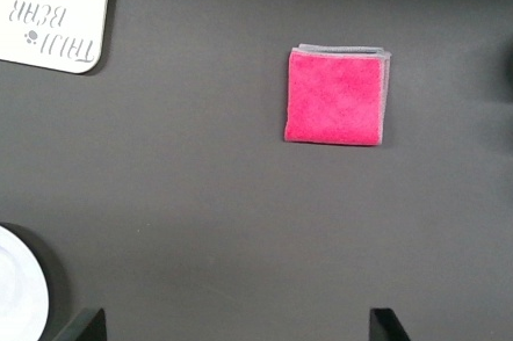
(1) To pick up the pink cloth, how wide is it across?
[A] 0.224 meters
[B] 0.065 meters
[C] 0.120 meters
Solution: C
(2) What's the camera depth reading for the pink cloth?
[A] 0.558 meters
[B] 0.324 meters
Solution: A
